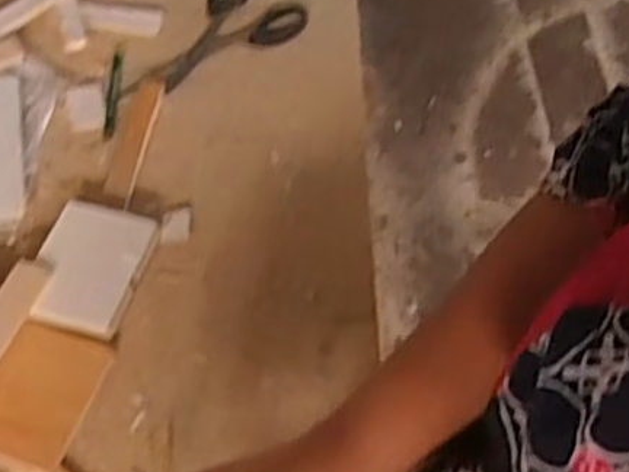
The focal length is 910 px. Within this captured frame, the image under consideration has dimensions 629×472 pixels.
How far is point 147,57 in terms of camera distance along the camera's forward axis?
683mm

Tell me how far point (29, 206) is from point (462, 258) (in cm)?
96.4

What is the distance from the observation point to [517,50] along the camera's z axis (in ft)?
5.544

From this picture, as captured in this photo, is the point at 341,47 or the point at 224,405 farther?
the point at 341,47

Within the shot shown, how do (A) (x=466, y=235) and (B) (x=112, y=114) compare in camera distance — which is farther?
(A) (x=466, y=235)

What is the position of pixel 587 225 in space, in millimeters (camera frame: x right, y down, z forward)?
(118, -5, 394)

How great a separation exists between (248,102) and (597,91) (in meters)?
1.186

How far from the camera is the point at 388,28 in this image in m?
1.740

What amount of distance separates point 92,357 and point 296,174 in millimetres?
178

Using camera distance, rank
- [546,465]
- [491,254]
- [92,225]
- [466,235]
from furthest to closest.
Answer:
[466,235] > [92,225] > [491,254] > [546,465]

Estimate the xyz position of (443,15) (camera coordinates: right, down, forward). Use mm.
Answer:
(254, -435, 1797)

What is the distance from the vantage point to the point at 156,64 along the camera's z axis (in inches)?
26.80

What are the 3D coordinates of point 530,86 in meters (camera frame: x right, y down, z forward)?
(0.390, -0.269, 1.642)

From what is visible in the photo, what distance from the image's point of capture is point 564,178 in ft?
1.362

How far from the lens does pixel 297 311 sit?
1.819 feet

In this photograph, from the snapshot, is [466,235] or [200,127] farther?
[466,235]

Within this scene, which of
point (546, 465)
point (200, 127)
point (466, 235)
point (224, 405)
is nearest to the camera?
point (546, 465)

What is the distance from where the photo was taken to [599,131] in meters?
0.415

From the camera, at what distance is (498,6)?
5.935 feet

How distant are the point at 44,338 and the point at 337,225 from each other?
0.196m

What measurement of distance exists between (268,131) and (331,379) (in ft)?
0.622

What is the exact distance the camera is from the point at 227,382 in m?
0.530

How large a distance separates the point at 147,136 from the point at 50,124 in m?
0.072
